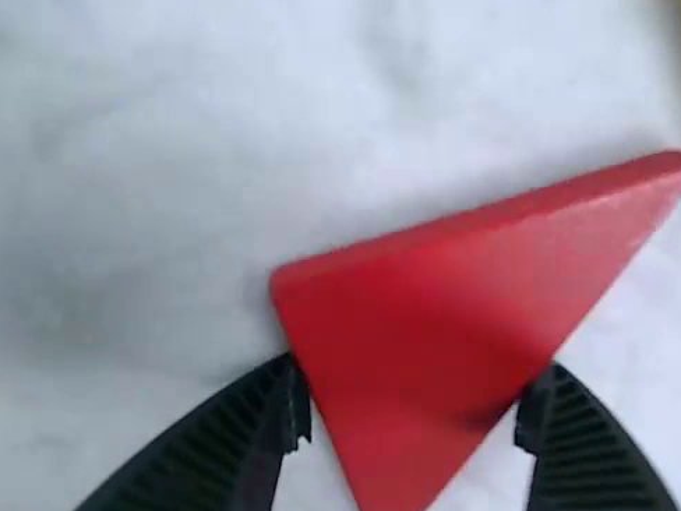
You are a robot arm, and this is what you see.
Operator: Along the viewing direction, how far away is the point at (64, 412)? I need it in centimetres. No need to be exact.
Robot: It's 13 centimetres away.
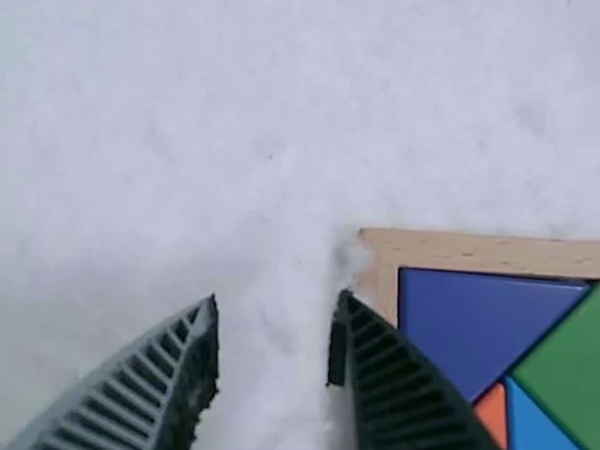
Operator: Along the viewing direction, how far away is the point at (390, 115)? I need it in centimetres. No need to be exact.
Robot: It's 16 centimetres away.
